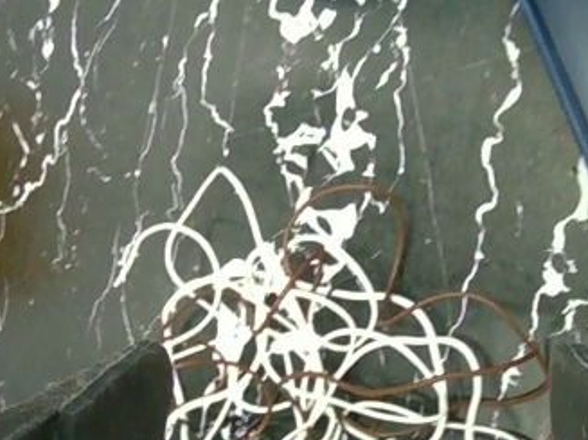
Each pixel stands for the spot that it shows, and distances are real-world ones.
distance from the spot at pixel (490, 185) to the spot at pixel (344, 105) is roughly 2.7 inches
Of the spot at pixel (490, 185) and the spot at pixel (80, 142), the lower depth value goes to the spot at pixel (490, 185).
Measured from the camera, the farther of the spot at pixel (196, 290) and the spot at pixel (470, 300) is the spot at pixel (196, 290).
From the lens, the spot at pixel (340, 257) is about 12.2 inches away.
